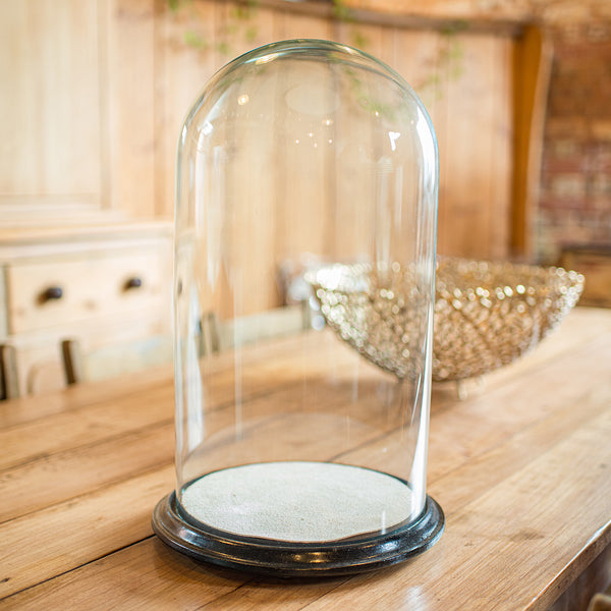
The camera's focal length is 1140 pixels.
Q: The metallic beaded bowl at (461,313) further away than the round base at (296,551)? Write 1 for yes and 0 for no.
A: 1
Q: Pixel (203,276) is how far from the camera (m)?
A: 1.172 metres
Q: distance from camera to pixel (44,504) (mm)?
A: 1118 millimetres
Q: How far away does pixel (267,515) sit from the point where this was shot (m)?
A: 1.033 metres
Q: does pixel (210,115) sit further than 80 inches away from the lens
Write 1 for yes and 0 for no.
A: 0
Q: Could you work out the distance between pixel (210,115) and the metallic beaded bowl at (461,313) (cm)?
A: 46.4 centimetres
